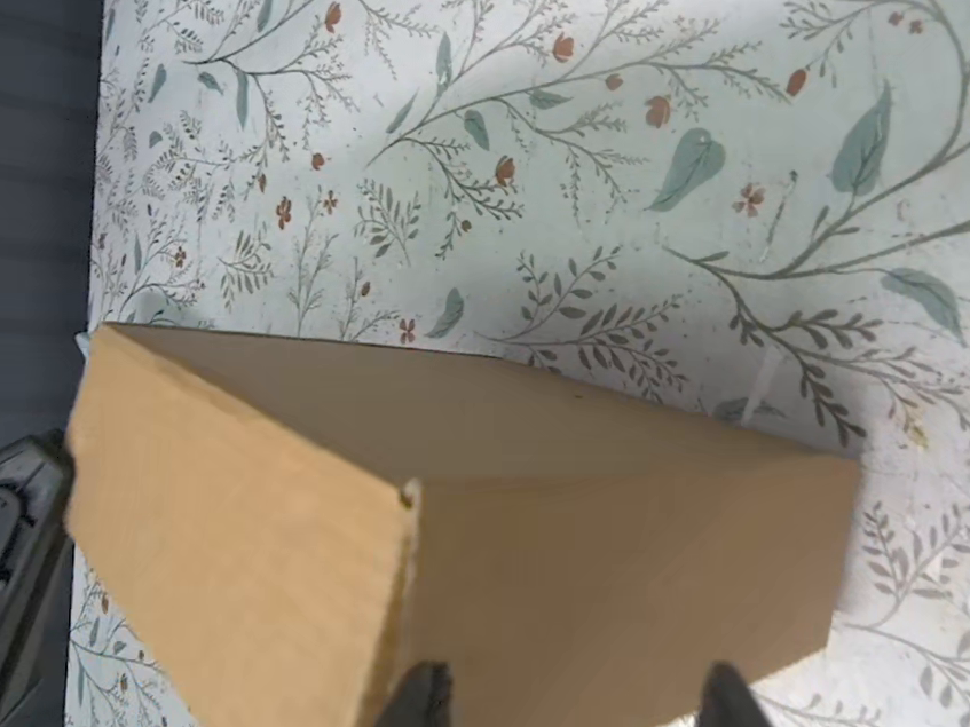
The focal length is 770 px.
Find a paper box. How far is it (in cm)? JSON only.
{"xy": [340, 510], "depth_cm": 11.7}
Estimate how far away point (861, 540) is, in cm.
22.4
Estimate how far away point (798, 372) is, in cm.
23.9
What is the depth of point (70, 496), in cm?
19.9
